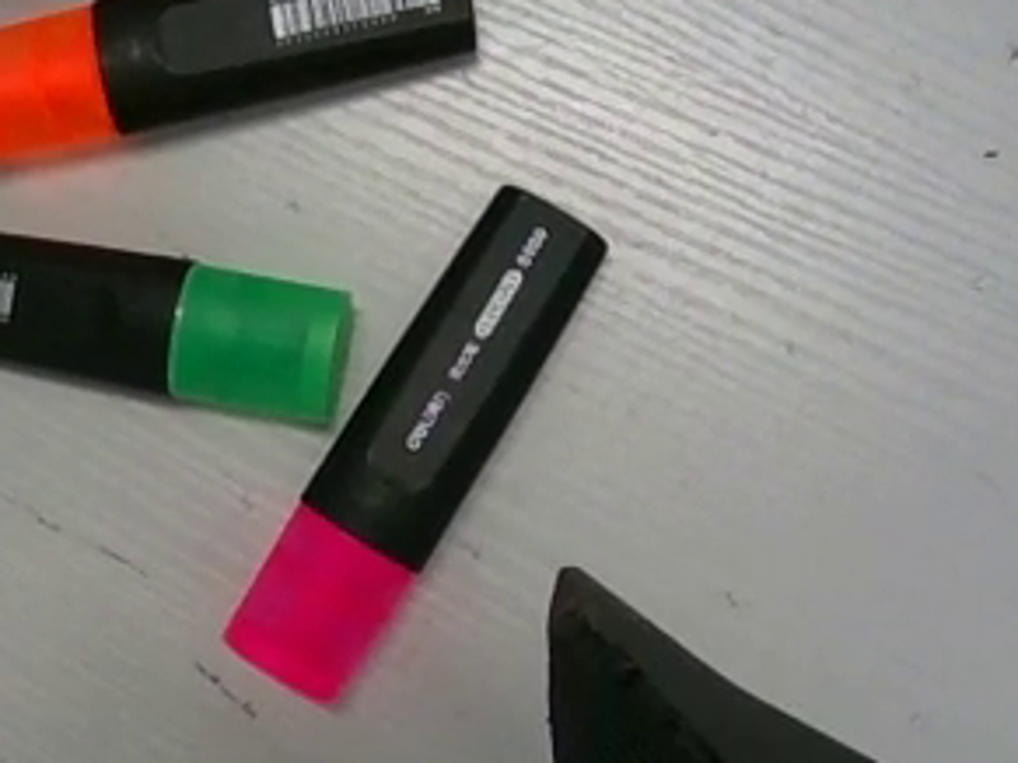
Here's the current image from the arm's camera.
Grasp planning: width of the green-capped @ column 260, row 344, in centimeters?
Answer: About 3.3 cm, judging by the image.
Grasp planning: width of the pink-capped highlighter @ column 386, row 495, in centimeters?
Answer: About 2.6 cm, judging by the image.
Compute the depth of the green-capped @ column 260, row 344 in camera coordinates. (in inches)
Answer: That's 10.4 in.
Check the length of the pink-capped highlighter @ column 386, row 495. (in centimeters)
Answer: close to 10.5 cm
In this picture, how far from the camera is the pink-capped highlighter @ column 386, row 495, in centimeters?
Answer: Its depth is about 26.0 cm.
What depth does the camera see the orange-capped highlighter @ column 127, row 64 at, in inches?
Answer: It's 10.5 in away.
